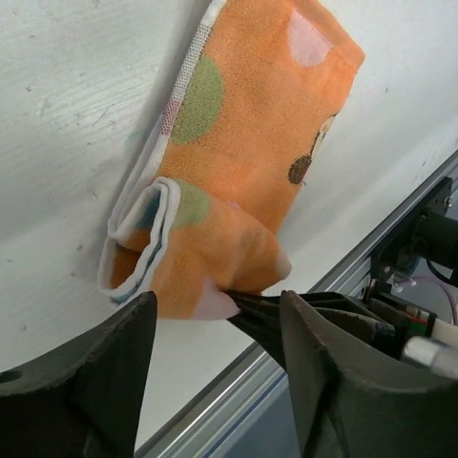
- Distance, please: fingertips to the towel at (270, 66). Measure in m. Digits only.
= 0.143
